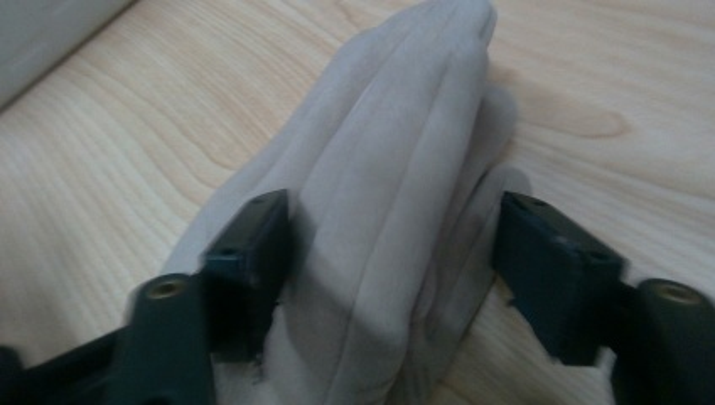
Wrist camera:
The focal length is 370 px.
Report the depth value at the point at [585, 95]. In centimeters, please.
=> 12.7 cm
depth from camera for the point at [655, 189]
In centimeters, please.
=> 10.8 cm
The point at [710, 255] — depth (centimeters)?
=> 9.7 cm
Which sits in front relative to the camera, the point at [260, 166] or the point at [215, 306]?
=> the point at [215, 306]
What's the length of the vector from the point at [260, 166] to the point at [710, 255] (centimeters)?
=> 13.7 cm
